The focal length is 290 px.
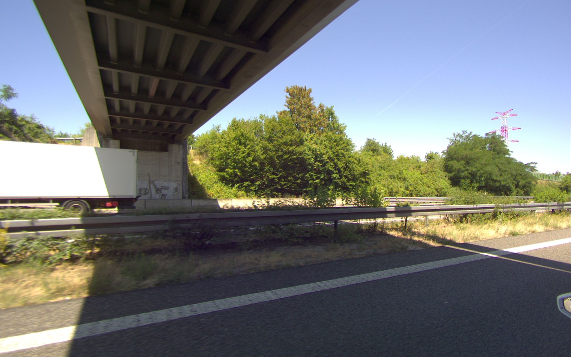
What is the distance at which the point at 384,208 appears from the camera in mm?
8804

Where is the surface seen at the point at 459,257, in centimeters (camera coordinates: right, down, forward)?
(343, 148, 585)

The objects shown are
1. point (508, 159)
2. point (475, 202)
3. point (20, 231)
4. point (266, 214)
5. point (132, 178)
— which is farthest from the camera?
point (508, 159)

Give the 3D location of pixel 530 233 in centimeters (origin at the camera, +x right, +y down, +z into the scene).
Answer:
(743, 154, 896)

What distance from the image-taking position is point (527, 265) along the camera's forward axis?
5451 millimetres

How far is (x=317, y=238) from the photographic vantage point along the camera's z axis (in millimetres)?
7443

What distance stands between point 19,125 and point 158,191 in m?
22.0

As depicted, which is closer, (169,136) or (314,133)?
(169,136)

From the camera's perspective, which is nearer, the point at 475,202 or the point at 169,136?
the point at 475,202

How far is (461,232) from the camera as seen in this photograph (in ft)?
28.3

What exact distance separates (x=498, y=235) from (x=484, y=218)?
9.36ft

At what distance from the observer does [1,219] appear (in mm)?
4540

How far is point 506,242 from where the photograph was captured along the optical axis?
754 centimetres

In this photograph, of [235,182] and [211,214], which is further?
[235,182]

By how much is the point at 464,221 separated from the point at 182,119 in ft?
54.8

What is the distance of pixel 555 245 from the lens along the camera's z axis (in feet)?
23.7

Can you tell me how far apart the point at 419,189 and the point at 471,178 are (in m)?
14.6

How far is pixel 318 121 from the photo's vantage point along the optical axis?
130 feet

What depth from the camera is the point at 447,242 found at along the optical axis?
7.22m

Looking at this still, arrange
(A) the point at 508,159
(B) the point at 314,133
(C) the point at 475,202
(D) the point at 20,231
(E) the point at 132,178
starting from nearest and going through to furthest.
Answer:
1. (D) the point at 20,231
2. (C) the point at 475,202
3. (E) the point at 132,178
4. (B) the point at 314,133
5. (A) the point at 508,159

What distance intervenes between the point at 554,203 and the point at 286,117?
25215 mm

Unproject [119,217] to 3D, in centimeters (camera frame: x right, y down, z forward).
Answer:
(-306, 65, 533)

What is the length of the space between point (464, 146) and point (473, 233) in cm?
4699
